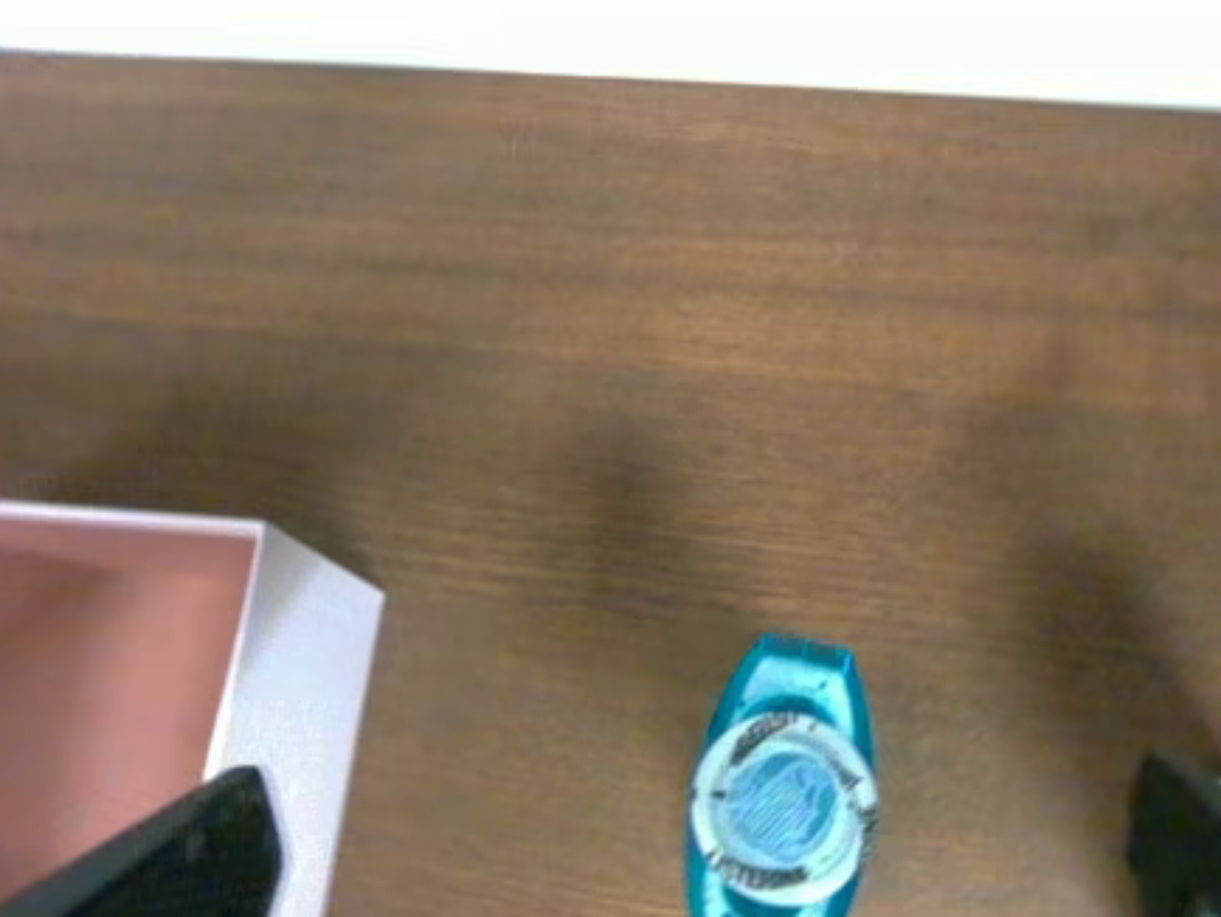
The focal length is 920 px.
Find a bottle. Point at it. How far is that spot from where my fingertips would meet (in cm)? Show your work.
Where the fingertips would meet: pixel (667, 819), depth ~ 9.5 cm
Bottle: pixel (786, 780), depth ~ 15.6 cm
Forward = object depth - fingertip depth = 15.6 - 9.5 = 6.1 cm
Right of the fingertips ~ 2.0 cm
Down from the fingertips ~ 1.6 cm
Straight-line distance = sqrt(forward**2 + right**2 + down**2) = sqrt(6.1**2 + 2.0**2 + 1.6**2) = 6.6 cm
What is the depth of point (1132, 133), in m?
0.394
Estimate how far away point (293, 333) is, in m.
0.395
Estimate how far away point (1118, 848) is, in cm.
30.1
